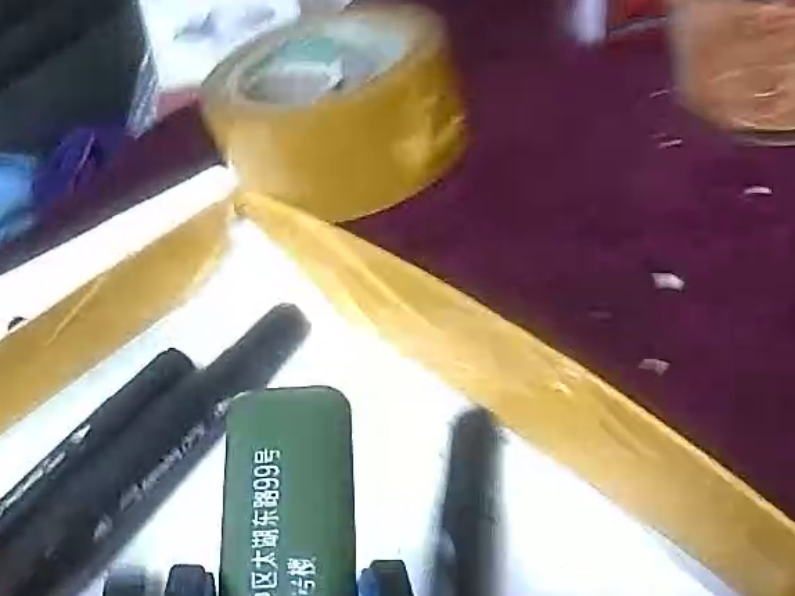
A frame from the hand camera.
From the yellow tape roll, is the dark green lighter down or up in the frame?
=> down
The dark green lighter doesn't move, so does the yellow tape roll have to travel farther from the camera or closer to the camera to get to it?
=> closer
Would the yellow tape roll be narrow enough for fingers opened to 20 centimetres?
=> yep
